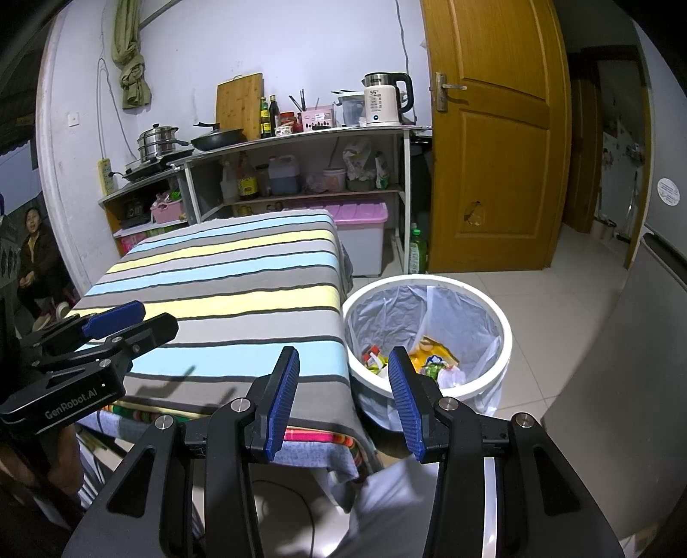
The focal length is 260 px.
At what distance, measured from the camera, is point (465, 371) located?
0.386 m

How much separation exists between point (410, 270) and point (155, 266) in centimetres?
111.4

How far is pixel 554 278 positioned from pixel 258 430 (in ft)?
5.666

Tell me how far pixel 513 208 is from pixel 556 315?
0.578m

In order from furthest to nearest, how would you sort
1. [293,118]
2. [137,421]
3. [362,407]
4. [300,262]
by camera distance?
[293,118] > [300,262] > [362,407] > [137,421]

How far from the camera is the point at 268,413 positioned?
75mm

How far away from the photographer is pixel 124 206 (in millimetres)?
1197

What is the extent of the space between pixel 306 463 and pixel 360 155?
1292mm

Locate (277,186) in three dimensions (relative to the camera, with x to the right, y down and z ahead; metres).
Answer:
(-0.351, -0.554, 1.339)

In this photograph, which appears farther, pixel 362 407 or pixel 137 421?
pixel 362 407

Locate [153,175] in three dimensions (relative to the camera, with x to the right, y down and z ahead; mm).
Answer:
(-994, -596, 1036)

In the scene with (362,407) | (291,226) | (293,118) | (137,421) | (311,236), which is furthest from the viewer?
(293,118)

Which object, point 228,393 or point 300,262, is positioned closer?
point 228,393

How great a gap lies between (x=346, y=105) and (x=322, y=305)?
45.07 inches

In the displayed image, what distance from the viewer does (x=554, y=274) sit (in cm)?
124.0

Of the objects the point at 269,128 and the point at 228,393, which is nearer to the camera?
the point at 228,393

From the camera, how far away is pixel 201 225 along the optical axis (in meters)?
0.646

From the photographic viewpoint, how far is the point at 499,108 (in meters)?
0.829

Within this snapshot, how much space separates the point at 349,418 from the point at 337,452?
32 millimetres

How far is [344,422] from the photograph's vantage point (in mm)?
196

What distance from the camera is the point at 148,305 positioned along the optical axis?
351 millimetres

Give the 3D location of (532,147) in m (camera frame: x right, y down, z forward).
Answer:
(0.938, -0.696, 0.906)

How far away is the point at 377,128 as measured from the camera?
87.4cm
